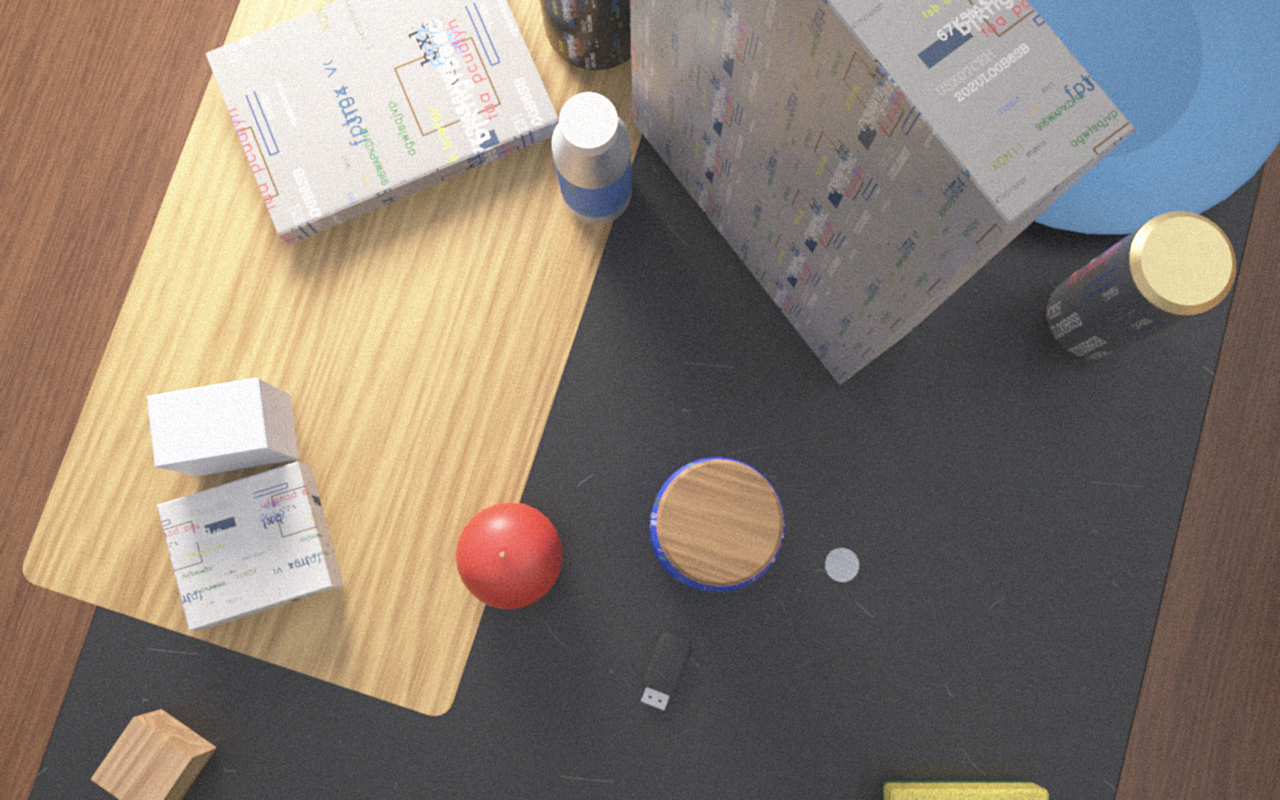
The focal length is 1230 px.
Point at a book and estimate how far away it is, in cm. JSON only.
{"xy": [378, 103], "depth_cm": 73.8}
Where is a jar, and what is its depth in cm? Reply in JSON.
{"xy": [717, 524], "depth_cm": 61.9}
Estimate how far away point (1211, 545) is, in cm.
139.6
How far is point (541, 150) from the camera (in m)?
0.76
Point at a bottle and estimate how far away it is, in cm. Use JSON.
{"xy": [592, 159], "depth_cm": 65.2}
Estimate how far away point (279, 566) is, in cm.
69.2
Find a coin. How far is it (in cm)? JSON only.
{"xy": [841, 565], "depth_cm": 71.9}
